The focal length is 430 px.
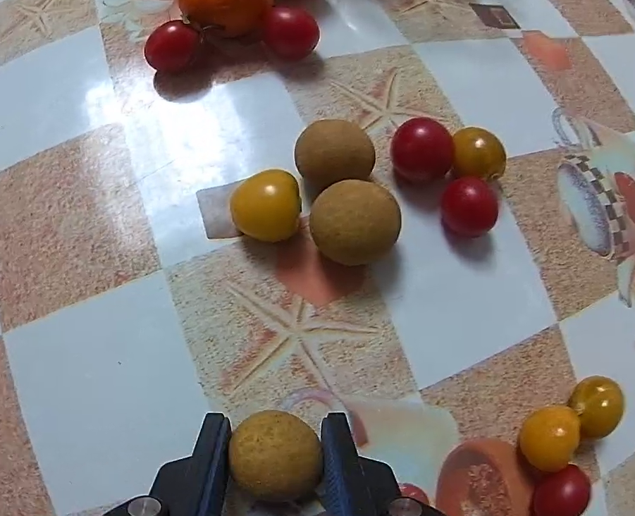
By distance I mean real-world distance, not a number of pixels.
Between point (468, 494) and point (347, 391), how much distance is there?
0.055 metres

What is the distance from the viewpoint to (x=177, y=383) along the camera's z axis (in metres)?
0.122

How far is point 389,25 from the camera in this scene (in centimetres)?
17.9

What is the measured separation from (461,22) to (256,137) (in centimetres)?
12.7

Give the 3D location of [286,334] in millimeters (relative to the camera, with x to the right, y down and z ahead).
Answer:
(-9, 23, 131)

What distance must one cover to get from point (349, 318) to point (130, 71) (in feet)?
0.432

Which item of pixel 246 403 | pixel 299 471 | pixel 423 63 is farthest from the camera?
pixel 423 63

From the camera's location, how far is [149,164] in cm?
14.4

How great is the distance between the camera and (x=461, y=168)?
14.4cm

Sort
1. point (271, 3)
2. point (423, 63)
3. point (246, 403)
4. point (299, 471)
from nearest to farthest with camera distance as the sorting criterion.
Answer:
point (299, 471)
point (246, 403)
point (271, 3)
point (423, 63)

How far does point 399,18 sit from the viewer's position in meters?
0.182

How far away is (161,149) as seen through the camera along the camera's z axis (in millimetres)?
146

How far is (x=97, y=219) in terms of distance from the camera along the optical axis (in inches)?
5.33

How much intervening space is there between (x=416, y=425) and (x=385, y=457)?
14mm

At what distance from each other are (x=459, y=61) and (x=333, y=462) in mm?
172

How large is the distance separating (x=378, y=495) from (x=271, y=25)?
0.517 feet

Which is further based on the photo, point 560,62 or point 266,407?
point 560,62

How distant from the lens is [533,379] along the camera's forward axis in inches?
5.35

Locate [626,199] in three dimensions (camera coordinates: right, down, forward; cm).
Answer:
(14.6, -3.3, 16.7)

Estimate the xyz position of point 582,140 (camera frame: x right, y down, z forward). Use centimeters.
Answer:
(12.5, -5.9, 17.3)

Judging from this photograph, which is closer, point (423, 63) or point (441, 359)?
point (441, 359)

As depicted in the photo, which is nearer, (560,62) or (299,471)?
(299,471)

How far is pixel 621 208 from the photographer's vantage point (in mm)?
165
